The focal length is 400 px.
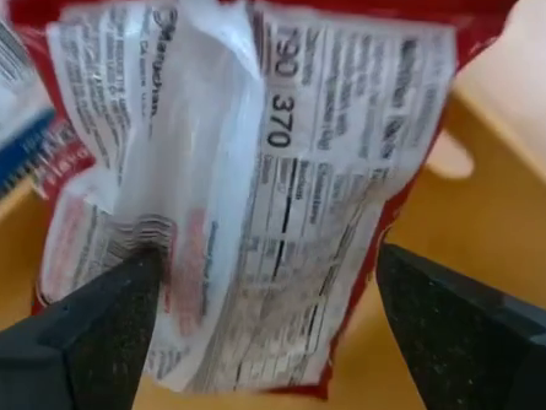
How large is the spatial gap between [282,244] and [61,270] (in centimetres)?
5.9

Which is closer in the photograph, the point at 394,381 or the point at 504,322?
the point at 504,322

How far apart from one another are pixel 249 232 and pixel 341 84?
0.040 meters

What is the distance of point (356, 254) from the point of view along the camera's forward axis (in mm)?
115

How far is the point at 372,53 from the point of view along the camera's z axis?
0.291 ft

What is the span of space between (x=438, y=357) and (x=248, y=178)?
0.053 metres

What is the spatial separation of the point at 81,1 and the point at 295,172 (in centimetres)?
5.7

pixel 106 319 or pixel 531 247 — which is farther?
pixel 531 247

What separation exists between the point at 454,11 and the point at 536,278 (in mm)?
75

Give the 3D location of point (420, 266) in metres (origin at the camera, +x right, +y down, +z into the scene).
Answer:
(0.032, 0.013, 0.091)

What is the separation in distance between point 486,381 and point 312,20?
75 millimetres

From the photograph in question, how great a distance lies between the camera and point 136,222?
0.319 feet

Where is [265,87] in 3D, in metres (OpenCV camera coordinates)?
(-0.002, -0.025, 0.085)

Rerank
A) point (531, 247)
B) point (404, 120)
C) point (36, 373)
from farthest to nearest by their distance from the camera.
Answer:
point (531, 247) → point (404, 120) → point (36, 373)

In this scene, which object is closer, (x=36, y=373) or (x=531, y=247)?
(x=36, y=373)

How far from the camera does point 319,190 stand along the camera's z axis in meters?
0.097

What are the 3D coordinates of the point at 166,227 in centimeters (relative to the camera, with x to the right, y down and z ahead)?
(-2.7, 0.6, 10.0)

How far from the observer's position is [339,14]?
8.7 centimetres

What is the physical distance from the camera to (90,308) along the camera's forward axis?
0.071 meters

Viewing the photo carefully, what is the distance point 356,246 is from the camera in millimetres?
113

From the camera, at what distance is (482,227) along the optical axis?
0.123 metres

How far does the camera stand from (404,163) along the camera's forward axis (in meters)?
0.099

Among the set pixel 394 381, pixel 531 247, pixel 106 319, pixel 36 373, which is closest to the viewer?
pixel 36 373
